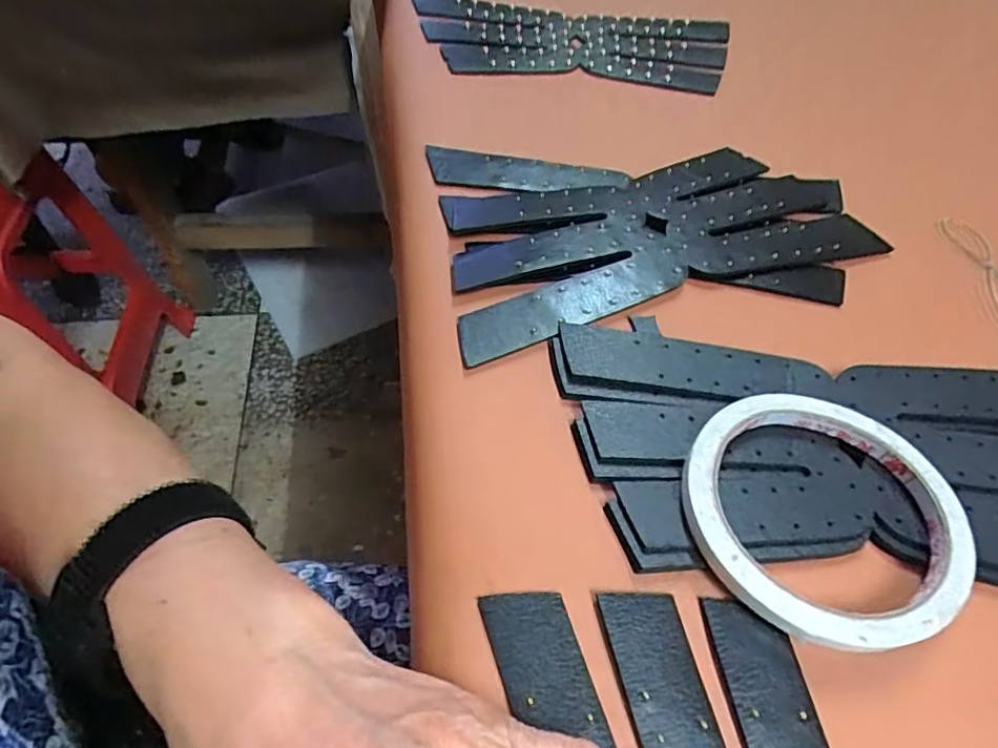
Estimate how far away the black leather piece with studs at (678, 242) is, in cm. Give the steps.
Edge pixels: (458, 321), (891, 248)
Physical span: about 22.9 cm
Span in the image = sqrt((891 - 458)^2 + (321 - 248)^2) = 439 px
Focal length: about 590 px
Distance = focal length * physical span / span in the image = 590 * 22.9 / 439 = 30.8 cm
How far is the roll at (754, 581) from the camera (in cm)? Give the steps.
Edge pixels: (687, 522), (969, 522)
Physical span: about 10.2 cm
Span in the image = 969 - 687 = 282 px
Distance = focal length * physical span / span in the image = 590 * 10.2 / 282 = 21.3 cm
